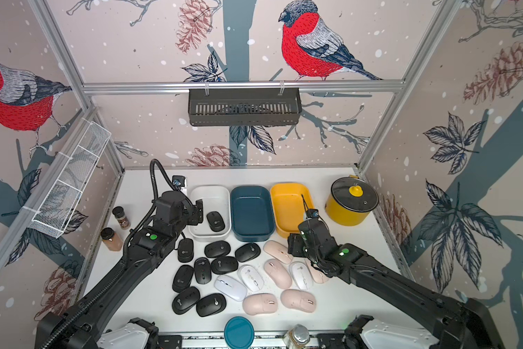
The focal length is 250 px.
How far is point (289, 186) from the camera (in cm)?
108.3
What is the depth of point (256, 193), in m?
1.066
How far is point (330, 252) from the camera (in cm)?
63.7
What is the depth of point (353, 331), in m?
0.657
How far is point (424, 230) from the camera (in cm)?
85.4
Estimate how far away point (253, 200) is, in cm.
110.0
